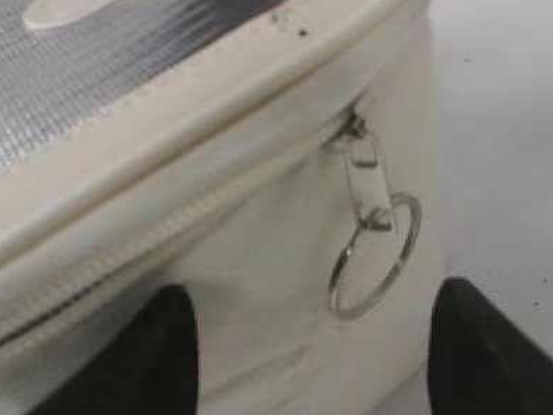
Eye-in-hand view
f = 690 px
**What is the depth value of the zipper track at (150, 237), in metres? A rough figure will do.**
0.10 metres

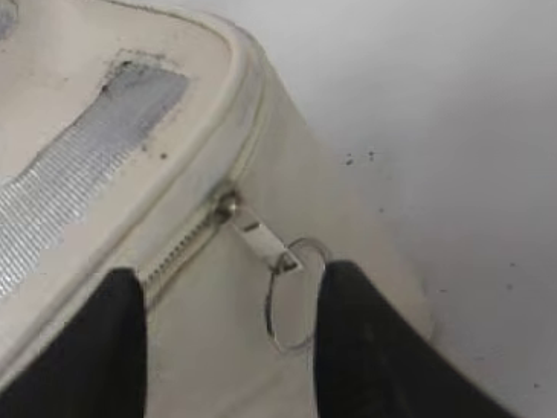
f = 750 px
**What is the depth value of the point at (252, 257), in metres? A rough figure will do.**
0.19 metres

